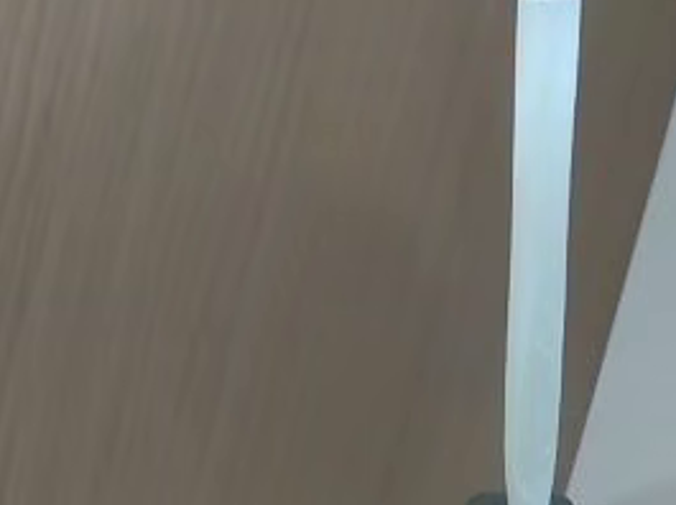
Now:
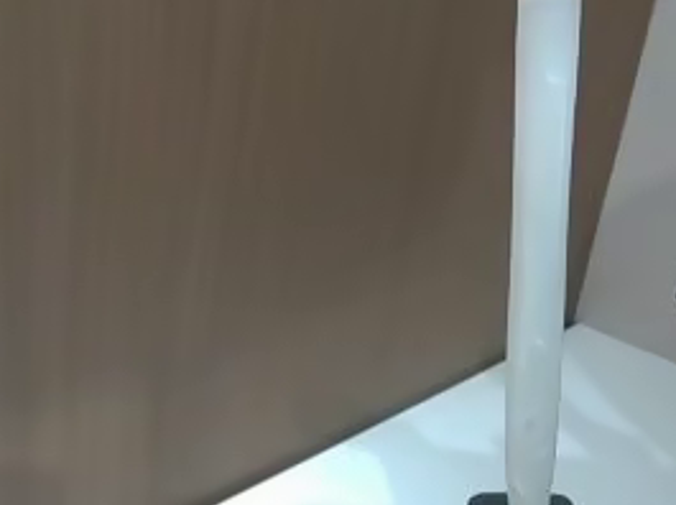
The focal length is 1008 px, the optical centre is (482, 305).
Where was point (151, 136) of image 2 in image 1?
[155, 474]
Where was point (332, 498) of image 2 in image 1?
out of view
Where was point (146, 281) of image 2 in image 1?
out of view
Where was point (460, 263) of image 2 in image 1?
out of view
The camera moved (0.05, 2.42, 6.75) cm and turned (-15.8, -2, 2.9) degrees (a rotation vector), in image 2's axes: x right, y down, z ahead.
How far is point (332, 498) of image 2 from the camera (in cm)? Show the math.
In image 1: out of view, so can't triangulate
Estimated depth ≈ 57.2 cm
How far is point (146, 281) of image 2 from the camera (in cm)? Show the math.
In image 1: out of view, so can't triangulate
Estimated depth ≈ 44.3 cm
